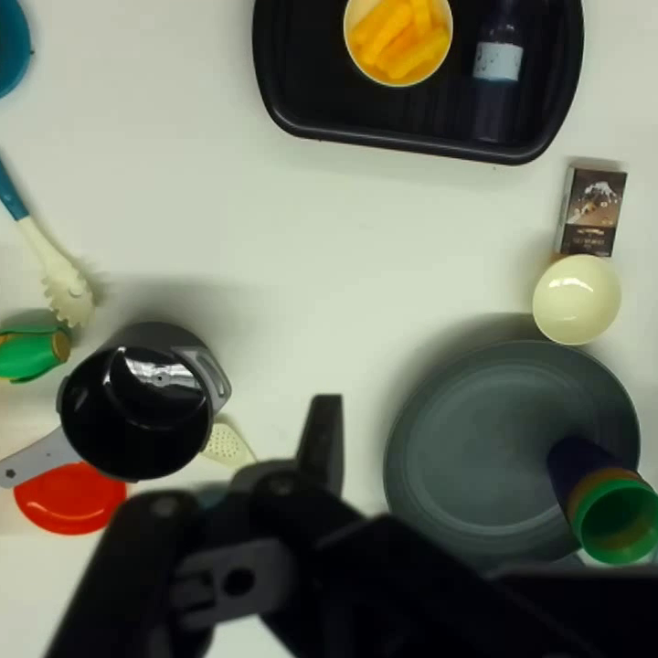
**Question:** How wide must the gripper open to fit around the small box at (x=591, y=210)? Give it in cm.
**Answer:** The small box at (x=591, y=210): about 5.1cm.

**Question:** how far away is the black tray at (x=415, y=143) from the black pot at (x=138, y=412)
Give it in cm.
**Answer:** Best guess: 33.7cm.

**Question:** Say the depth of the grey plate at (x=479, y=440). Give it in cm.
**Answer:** Its depth is about 65.5cm.

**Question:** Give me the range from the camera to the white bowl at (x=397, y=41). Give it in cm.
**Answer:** I'd say 51.2cm.

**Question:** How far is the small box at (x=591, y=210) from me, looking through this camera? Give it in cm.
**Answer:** The depth is 58.7cm.

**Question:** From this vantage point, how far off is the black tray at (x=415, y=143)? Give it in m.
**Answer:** I'd estimate 0.538m.

